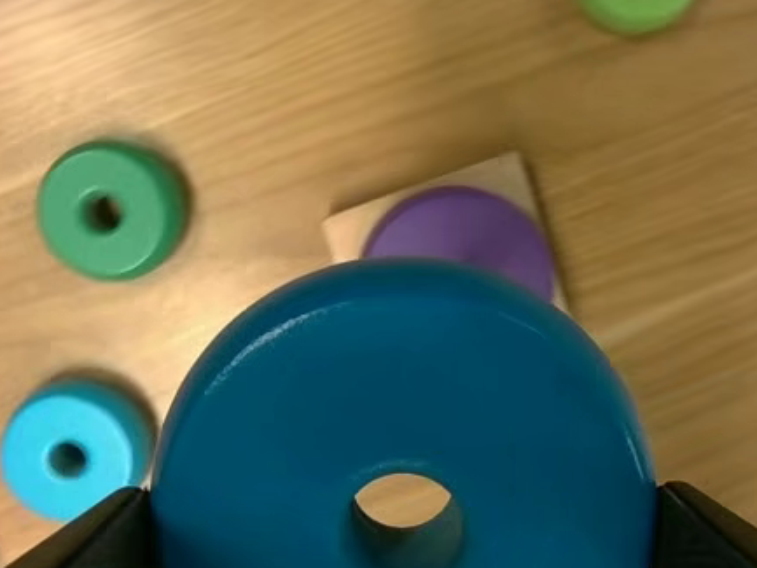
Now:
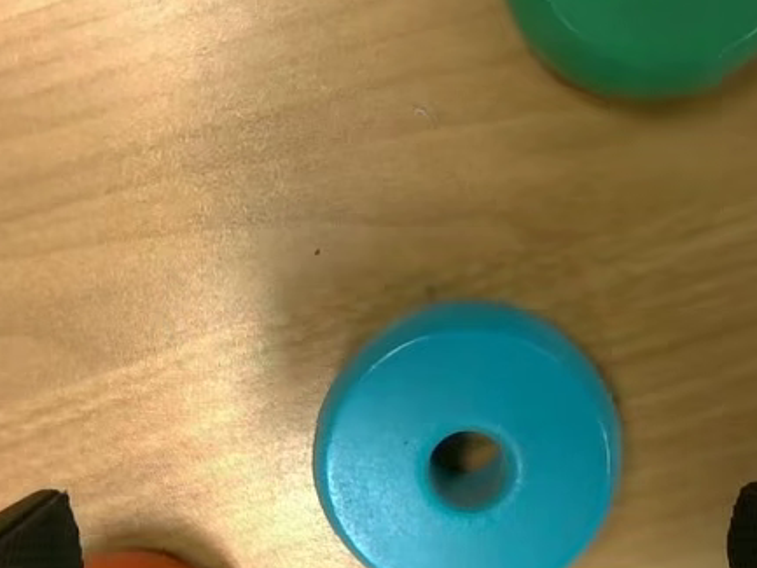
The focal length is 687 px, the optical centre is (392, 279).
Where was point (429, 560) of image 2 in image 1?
[57, 502]
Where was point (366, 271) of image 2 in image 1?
[22, 370]
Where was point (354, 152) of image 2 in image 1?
[5, 315]
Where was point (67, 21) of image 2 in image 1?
out of view
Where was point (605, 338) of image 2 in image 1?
[142, 386]
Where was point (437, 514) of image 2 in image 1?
[57, 481]
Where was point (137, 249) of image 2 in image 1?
out of view
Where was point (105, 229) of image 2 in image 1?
out of view
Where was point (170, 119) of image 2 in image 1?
out of view
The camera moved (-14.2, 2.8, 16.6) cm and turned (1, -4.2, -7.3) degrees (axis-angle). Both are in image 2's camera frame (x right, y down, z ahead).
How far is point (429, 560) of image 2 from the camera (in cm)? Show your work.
Same point in image 1: (57, 502)
Lens distortion: small
Corrected for the turn = (57, 502) rotated by (-1, 4.2, 7.3) degrees = (90, 467)
Shift in x = 90 − 429 = -339 px
Pixels from centre = 90 − 392 = -302 px
Depth = (focal length × move right − pixels from centre × move ahead) / shift = (687 × (-14.2) − (-302) × 16.6) / (-339) = (-9755.4 − (-5013.2)) / (-339) = -4742.2 / (-339) = 14.0 cm
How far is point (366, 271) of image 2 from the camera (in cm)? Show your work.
Same point in image 1: (22, 370)
Lens distortion: small
Corrected for the turn = (22, 370) rotated by (-1, 4.2, 7.3) degrees = (75, 336)
Shift in x = 75 − 366 = -291 px
Pixels from centre = 75 − 392 = -317 px
Depth = (focal length × move right − pixels from centre × move ahead) / shift = (687 × (-14.2) − (-317) × 16.6) / (-291) = (-9755.4 − (-5262.2)) / (-291) = -4493.2 / (-291) = 15.4 cm
